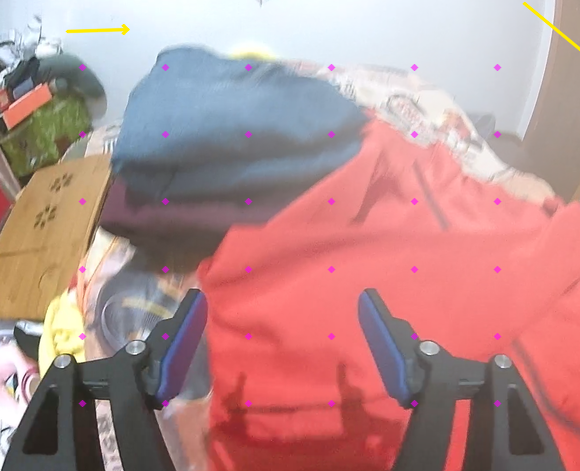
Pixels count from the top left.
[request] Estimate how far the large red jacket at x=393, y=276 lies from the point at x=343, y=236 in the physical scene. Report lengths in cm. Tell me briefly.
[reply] roughly 6.3 cm
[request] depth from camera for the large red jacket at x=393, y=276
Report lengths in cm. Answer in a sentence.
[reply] The large red jacket at x=393, y=276 sits about 24.4 cm away.
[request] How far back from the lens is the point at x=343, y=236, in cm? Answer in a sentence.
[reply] The camera is 24.7 cm from the point at x=343, y=236.
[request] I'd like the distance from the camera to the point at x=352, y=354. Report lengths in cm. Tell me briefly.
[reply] About 19.6 cm.
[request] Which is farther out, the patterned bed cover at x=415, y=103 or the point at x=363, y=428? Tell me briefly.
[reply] Farther: the patterned bed cover at x=415, y=103
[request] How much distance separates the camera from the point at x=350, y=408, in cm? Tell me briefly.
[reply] Around 16.8 cm.
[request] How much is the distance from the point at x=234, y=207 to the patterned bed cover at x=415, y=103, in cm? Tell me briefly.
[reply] approx 60.3 cm
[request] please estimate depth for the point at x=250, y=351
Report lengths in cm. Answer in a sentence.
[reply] The point at x=250, y=351 sits about 21.9 cm away.
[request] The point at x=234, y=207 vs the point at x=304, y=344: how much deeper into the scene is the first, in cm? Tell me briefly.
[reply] Just about 3.7 cm.
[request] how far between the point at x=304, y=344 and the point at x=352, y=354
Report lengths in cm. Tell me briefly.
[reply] 3.9 cm
